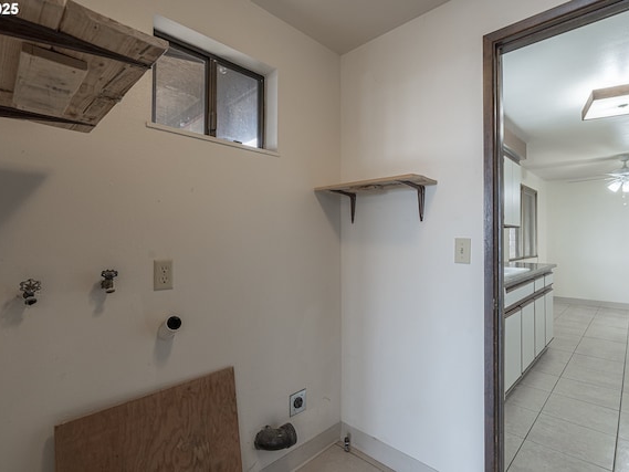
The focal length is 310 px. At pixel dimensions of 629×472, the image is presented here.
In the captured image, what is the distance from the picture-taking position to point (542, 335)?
9.80ft

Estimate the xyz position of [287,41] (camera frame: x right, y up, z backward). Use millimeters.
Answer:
(-150, 1110, -1764)

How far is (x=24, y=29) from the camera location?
1.83ft

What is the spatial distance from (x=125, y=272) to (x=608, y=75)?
3173 mm

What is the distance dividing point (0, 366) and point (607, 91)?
12.2 feet

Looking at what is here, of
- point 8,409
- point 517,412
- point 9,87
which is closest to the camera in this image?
point 9,87

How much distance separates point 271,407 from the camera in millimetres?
1667

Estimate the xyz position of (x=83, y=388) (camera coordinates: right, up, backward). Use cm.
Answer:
(-83, -55, -113)

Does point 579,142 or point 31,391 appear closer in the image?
point 31,391

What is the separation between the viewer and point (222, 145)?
1.50 m

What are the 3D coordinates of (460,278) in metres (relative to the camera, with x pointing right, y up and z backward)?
(0.74, -0.21, -1.54)

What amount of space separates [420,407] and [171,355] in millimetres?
1319

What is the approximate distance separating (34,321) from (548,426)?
2833mm

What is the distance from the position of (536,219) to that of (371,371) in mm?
4349

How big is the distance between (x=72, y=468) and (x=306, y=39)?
2.26 m

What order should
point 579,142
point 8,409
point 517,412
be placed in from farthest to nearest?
point 579,142
point 517,412
point 8,409

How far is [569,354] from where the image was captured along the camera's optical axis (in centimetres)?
309

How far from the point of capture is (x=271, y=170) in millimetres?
1689

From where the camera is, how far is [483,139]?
4.80ft

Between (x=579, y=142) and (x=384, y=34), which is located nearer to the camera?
(x=384, y=34)

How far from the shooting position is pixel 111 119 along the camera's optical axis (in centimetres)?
118

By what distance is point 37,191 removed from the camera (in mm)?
1048

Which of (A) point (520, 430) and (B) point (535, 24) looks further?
(A) point (520, 430)
